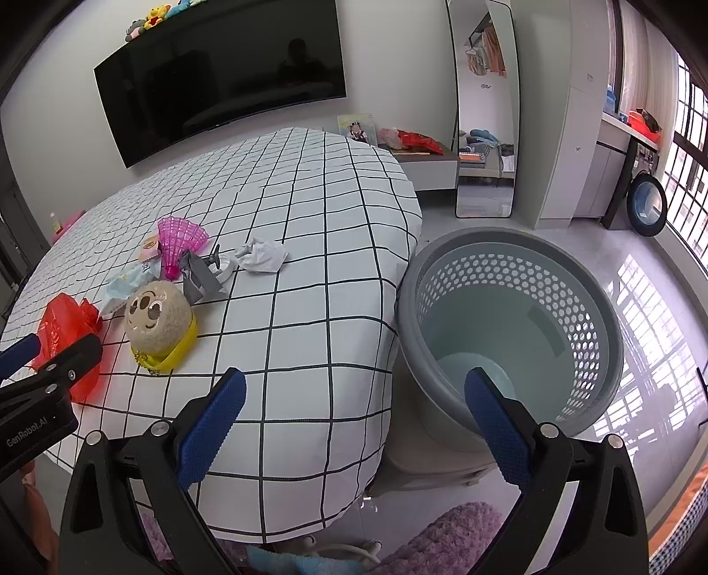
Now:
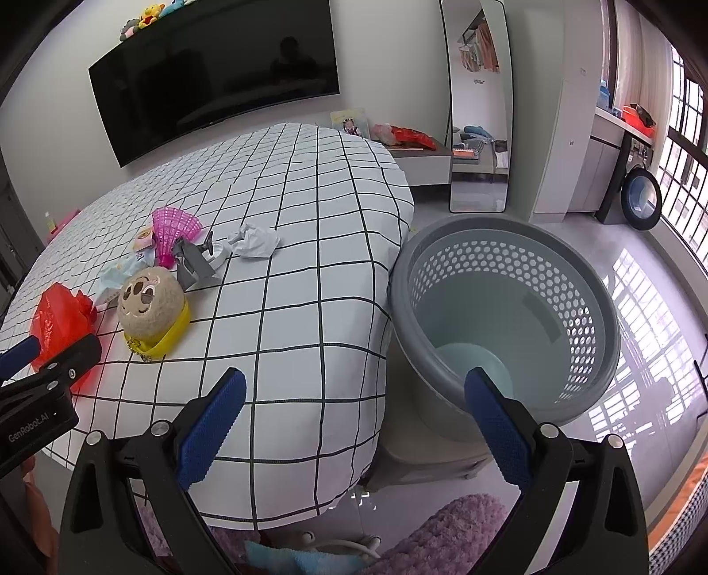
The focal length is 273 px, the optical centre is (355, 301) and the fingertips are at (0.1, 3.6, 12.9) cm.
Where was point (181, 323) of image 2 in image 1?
[189, 338]
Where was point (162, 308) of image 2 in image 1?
[169, 325]
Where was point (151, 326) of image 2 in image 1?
[159, 342]
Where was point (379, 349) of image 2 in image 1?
[385, 365]
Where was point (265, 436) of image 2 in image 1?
[274, 455]
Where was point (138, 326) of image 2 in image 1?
[146, 342]
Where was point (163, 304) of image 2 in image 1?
[171, 321]
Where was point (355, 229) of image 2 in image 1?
[363, 244]
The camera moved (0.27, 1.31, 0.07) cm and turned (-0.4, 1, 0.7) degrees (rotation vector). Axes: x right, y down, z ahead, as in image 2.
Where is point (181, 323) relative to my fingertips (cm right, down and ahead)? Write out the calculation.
In image 1: (189, 338)
Lens distortion: too large to triangulate
Estimated depth ≈ 19.3 cm
Right of the camera ≈ -14.5 cm
Down from the camera ≈ 1.8 cm
Offset = (right, down, depth) − fingertips = (-14.5, 1.8, 19.3) − (0.1, 3.6, 12.9) = (-14.6, -1.8, 6.4) cm
Between the fingers? no
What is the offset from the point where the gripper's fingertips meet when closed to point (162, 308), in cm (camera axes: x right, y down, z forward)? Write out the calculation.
In image 1: (169, 325)
Lens distortion: too large to triangulate
Estimated depth ≈ 17.4 cm
Right of the camera ≈ -15.2 cm
Down from the camera ≈ 0.6 cm
Offset = (right, down, depth) − fingertips = (-15.2, 0.6, 17.4) − (0.1, 3.6, 12.9) = (-15.3, -3.0, 4.5) cm
Between the fingers? no
